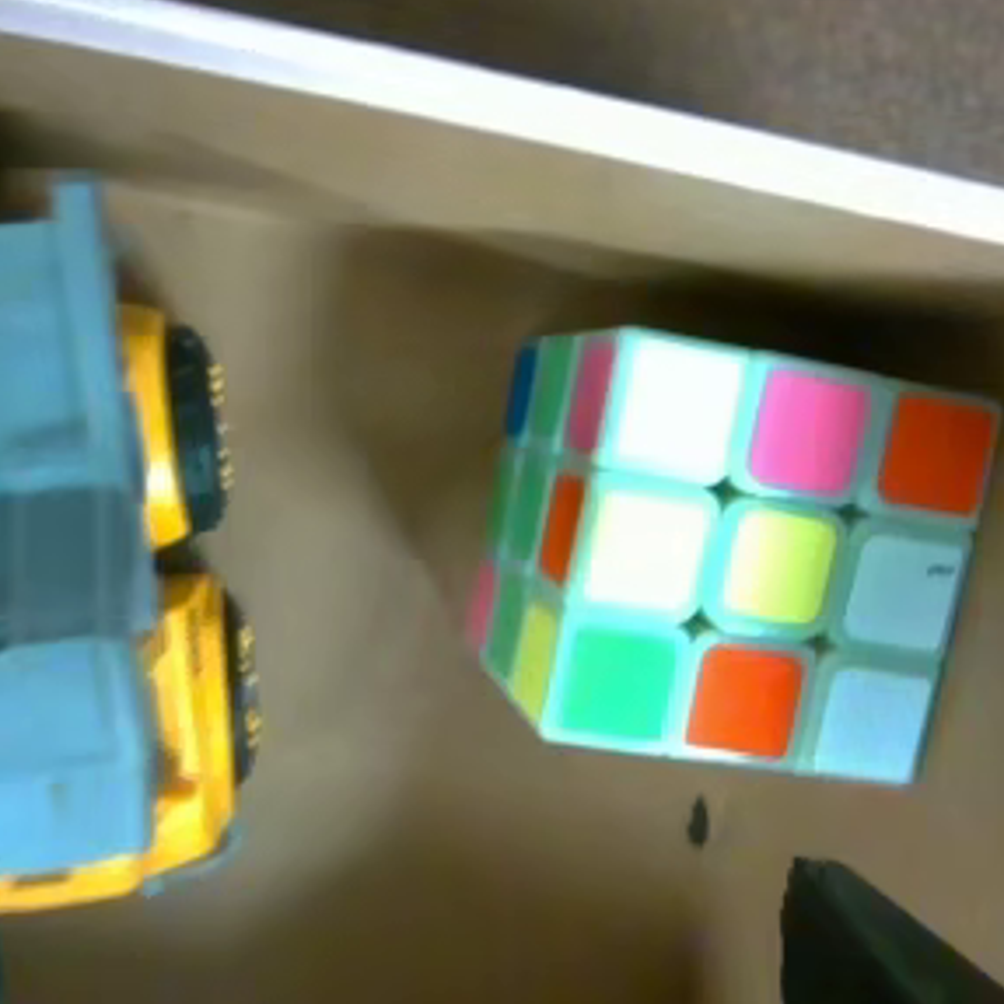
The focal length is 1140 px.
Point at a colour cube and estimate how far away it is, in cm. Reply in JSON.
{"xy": [736, 498], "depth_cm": 15.5}
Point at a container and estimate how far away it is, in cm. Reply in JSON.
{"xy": [463, 967], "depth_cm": 22.1}
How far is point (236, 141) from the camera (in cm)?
13.7
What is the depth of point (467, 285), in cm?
20.4
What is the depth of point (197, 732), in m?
0.171
